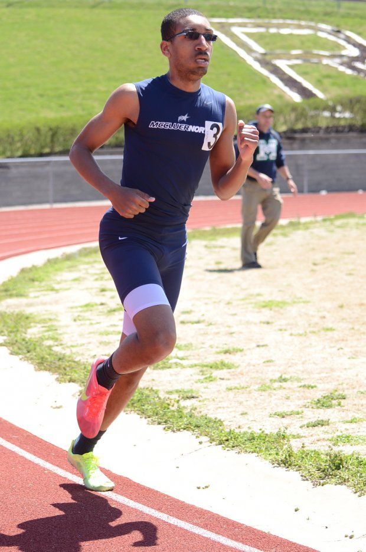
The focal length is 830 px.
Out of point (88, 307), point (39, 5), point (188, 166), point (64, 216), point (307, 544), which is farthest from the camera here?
point (39, 5)

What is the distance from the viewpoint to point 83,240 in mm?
16609

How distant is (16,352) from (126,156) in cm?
367

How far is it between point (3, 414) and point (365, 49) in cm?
4115

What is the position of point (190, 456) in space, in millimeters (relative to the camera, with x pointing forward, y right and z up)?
(4934, 47, -1075)

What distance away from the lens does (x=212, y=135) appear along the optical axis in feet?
14.6

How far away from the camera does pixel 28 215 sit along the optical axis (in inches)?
843

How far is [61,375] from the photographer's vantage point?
22.2 feet

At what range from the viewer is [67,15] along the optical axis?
44.8m

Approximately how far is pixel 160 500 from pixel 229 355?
3214mm

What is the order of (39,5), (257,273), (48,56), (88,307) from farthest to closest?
(39,5)
(48,56)
(257,273)
(88,307)

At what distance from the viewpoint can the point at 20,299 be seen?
10.4m

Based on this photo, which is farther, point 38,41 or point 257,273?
point 38,41

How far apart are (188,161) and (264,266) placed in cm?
857

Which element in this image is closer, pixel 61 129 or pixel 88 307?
pixel 88 307

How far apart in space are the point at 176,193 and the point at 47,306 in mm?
5823

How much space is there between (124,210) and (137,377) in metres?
0.95

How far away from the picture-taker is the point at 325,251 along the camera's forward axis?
14.4 m

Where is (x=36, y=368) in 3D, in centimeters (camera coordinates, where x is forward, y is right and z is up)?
(706, -125, -79)

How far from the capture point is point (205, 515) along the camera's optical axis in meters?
4.09

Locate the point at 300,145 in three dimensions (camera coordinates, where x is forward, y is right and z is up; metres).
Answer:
(31.47, 4.45, 4.97)

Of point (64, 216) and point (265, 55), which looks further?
point (265, 55)

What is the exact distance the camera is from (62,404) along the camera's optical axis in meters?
6.09
